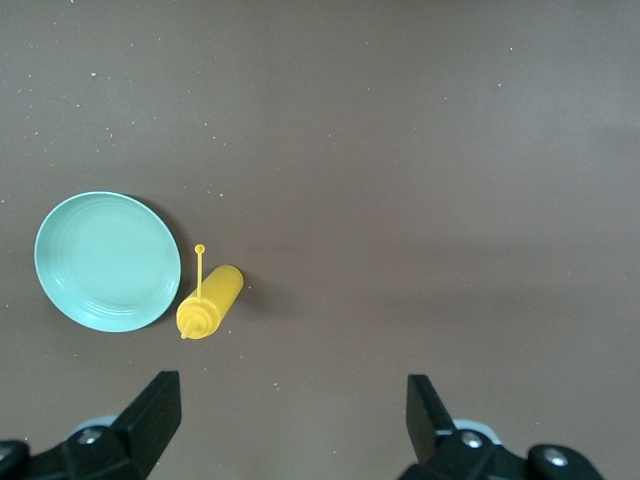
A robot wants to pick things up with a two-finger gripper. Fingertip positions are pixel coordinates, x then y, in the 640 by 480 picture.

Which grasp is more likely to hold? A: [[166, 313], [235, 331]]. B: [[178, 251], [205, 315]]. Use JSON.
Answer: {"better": "A", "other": "finger_hits_object"}

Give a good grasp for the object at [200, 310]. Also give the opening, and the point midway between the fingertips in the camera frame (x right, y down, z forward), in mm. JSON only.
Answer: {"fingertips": [[164, 307], [242, 304]], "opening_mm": 87, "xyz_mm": [-133, 72, 432]}

